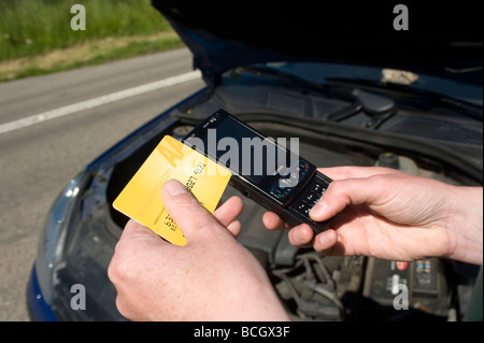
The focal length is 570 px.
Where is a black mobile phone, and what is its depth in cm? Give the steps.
Position in the image: (261, 168)
Edges: (200, 123), (325, 223)
Span in the image = sqrt((325 - 200)**2 + (223 - 123)**2) = 160 px
Real span ~ 11.9 cm
Depth = focal length * real span / span in the image = 570 * 11.9 / 160 = 42.4 cm
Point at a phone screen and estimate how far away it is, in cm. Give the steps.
Position in the image: (245, 152)
Edges: (198, 132), (289, 170)
Span in the image = sqrt((289 - 198)**2 + (170 - 132)**2) = 99 px
Real span ~ 7.2 cm
Depth = focal length * real span / span in the image = 570 * 7.2 / 99 = 41.5 cm
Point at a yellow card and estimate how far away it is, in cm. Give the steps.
Position in the image: (162, 171)
Edges: (124, 213), (213, 161)
Span in the image = sqrt((213 - 124)**2 + (213 - 161)**2) = 103 px
Real span ~ 7.2 cm
Depth = focal length * real span / span in the image = 570 * 7.2 / 103 = 39.8 cm
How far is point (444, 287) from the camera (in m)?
0.539
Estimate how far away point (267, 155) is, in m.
0.427
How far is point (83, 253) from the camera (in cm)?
58.0
